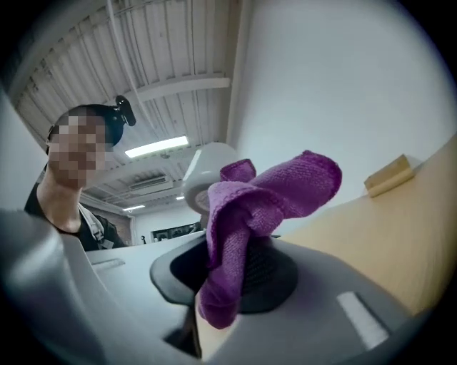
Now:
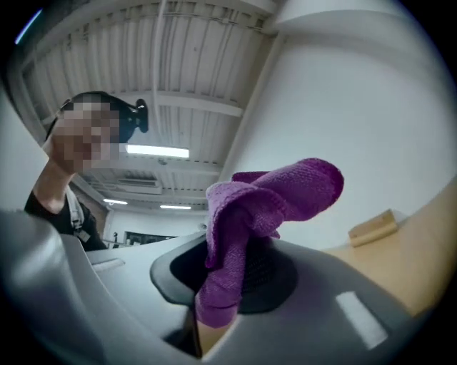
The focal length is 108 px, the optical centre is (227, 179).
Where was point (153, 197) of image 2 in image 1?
[167, 192]
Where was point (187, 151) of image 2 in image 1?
[185, 138]
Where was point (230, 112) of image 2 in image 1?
[218, 85]
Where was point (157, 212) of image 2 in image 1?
[175, 204]
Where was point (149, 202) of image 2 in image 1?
[165, 198]
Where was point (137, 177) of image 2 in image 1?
[146, 177]
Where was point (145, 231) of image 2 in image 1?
[169, 226]
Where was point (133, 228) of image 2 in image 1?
[157, 226]
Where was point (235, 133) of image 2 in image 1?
[229, 105]
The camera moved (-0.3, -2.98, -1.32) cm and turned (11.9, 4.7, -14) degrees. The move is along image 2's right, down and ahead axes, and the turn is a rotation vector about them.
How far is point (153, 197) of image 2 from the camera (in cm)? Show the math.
Same point in image 1: (167, 192)
Lens distortion: too large to triangulate
Depth by eye: about 380.7 cm
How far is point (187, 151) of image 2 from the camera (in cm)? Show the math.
Same point in image 1: (185, 138)
Lens distortion: small
Corrected for the turn = (185, 138) rotated by (-11.9, -4.7, 14) degrees = (186, 152)
Disparity in x = 186 - 187 = -1 px, too small to triangulate
Depth by eye: about 179.9 cm
